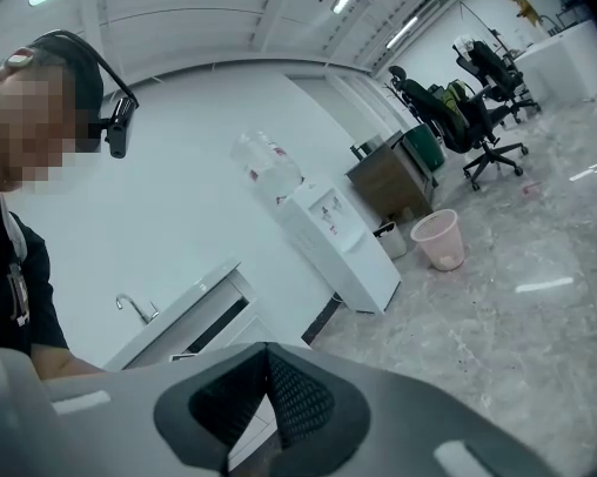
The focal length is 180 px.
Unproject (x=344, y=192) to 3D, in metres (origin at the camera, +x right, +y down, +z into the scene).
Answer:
(0.467, -0.465, 1.775)

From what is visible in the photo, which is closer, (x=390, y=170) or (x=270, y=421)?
(x=270, y=421)

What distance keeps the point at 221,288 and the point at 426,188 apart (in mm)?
1841

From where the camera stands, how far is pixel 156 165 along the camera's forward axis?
98.8 centimetres

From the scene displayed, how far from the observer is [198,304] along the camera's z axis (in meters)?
0.506

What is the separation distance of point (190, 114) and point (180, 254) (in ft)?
4.162

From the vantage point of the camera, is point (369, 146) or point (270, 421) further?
point (369, 146)

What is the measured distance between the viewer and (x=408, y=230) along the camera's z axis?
1561mm

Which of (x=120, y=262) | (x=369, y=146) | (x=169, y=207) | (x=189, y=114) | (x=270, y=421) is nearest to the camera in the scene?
(x=270, y=421)

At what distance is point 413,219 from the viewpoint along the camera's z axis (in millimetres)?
1637

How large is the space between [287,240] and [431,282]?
956 mm

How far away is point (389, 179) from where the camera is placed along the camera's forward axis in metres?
1.458

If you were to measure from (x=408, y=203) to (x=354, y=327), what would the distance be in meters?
1.150

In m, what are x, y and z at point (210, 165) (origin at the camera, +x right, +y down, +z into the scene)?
(-0.631, -0.562, 1.187)

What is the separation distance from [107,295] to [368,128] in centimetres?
414.5

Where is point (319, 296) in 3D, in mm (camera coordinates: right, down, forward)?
(159, 429, 1282)

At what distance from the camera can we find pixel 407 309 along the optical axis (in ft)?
2.827

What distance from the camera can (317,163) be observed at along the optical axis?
1720 millimetres

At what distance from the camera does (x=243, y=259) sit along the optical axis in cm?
109.8

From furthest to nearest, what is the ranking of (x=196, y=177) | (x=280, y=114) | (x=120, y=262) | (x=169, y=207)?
(x=280, y=114) > (x=196, y=177) > (x=169, y=207) > (x=120, y=262)

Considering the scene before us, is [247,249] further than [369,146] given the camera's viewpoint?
No

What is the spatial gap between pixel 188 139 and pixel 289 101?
137.1 centimetres

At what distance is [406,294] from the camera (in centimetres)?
96.3
